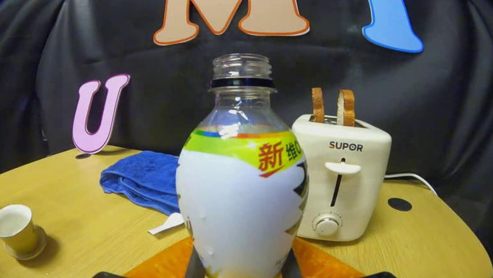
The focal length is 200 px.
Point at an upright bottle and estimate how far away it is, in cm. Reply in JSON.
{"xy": [241, 207], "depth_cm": 7.0}
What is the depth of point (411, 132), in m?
0.349
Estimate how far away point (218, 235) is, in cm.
7.7
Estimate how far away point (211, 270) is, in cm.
9.2
